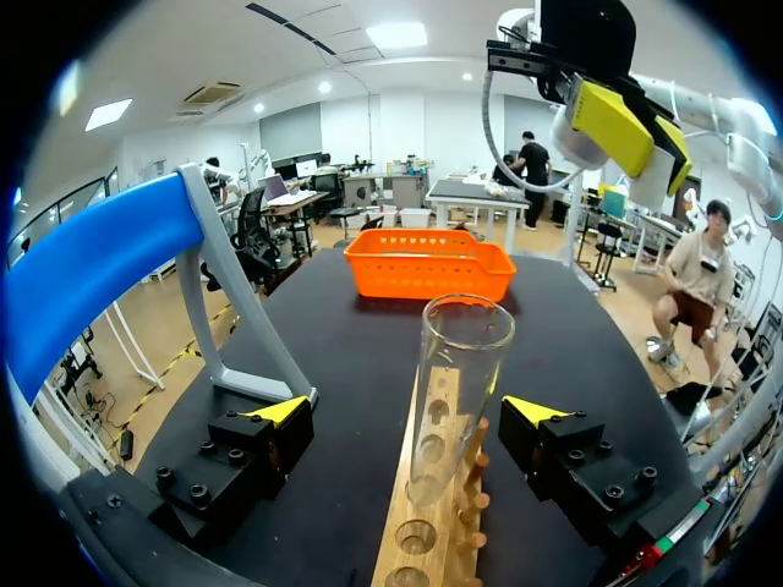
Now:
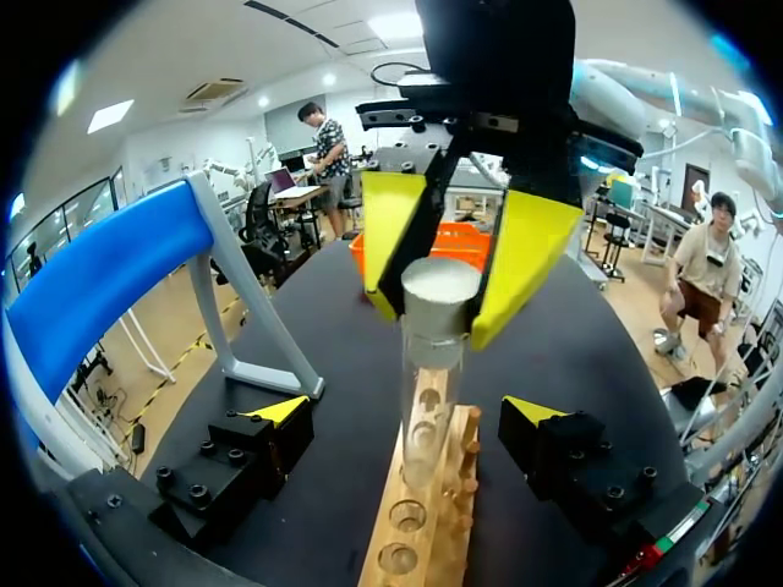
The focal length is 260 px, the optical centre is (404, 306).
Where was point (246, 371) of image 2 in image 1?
[235, 379]
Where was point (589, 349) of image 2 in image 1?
[588, 355]
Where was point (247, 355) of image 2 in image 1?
[236, 362]
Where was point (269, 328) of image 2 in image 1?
[260, 333]
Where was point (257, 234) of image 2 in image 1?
[249, 241]
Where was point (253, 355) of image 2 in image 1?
[243, 362]
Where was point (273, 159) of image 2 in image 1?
[266, 166]
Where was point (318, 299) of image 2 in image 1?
[311, 305]
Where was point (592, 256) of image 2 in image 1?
[584, 266]
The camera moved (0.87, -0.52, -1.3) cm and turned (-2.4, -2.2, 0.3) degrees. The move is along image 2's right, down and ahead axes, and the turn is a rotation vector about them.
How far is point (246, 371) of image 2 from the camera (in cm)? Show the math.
Match in image 1: (235, 379)
Lens distortion: too large to triangulate
Depth by eye ~ 30.3 cm
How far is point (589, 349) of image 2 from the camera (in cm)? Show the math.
Match in image 1: (588, 355)
Lens distortion: too large to triangulate
Depth by eye ~ 32.2 cm
